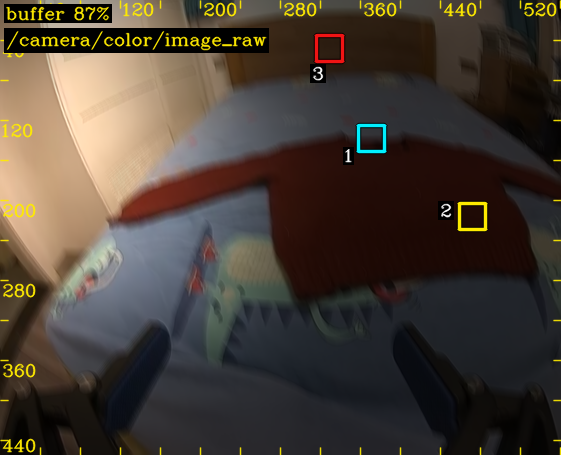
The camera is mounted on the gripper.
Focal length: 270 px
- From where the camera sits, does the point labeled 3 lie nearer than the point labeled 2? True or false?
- False.
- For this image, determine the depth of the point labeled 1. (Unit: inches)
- 26.8 inches.
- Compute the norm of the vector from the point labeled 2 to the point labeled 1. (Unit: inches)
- 15.4 inches.
